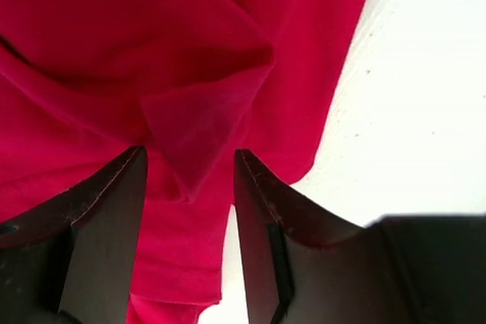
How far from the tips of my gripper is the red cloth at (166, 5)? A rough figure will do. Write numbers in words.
Fifty-five millimetres
